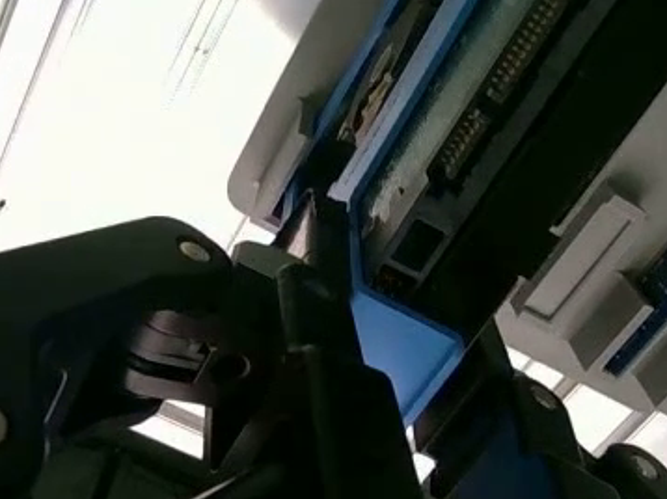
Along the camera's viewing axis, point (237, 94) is 0.26 metres out.
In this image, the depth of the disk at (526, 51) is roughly 0.11 metres.
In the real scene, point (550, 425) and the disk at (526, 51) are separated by 0.06 metres, point to point.
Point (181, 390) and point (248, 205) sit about 0.17 metres from each other.
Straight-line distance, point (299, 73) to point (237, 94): 0.02 metres.
